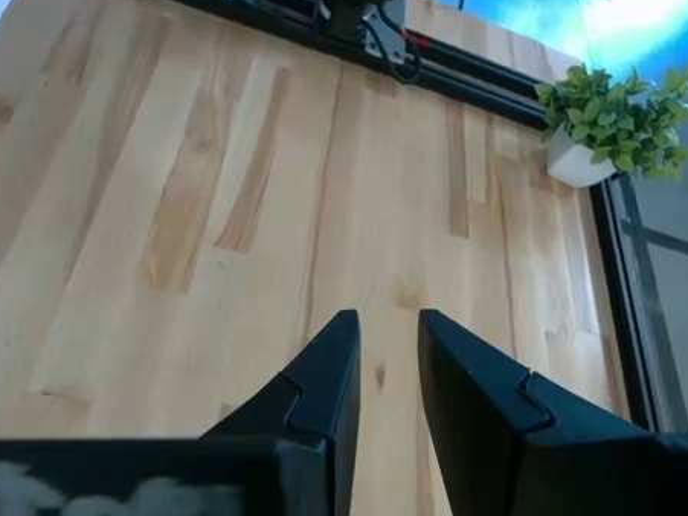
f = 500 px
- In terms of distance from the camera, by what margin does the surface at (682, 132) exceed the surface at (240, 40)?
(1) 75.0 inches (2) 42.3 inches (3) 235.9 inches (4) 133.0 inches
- 1
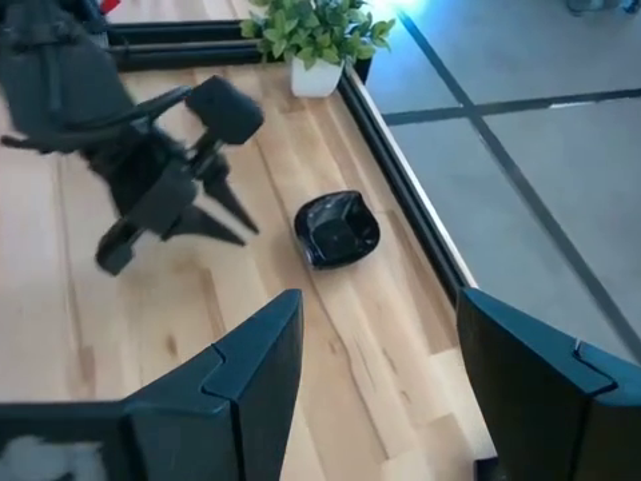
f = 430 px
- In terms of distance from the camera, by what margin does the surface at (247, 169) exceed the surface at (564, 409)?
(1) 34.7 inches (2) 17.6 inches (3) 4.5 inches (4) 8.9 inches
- 2
